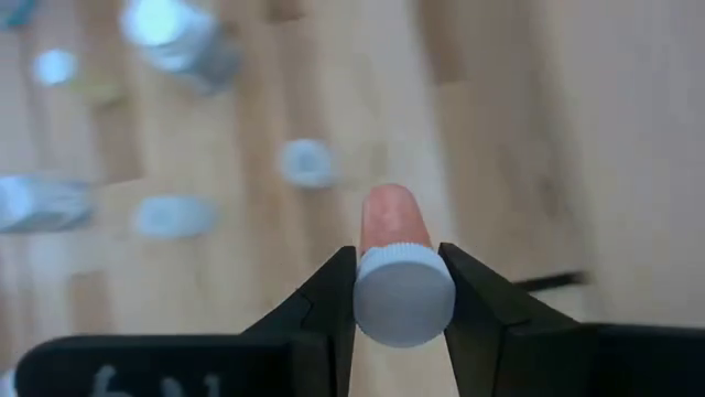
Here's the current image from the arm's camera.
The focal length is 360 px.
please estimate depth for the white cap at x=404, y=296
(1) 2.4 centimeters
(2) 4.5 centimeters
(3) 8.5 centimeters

(3) 8.5 centimeters

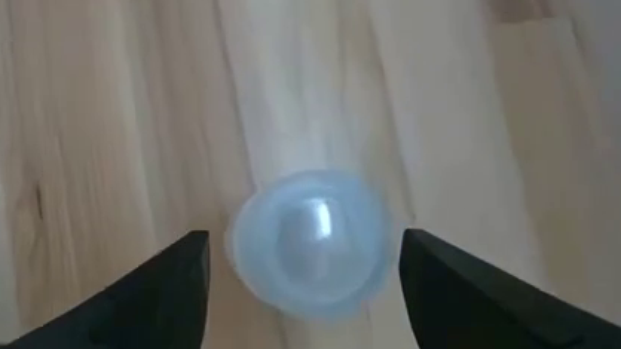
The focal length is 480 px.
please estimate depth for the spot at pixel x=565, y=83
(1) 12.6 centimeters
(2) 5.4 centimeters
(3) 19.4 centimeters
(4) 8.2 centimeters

(3) 19.4 centimeters

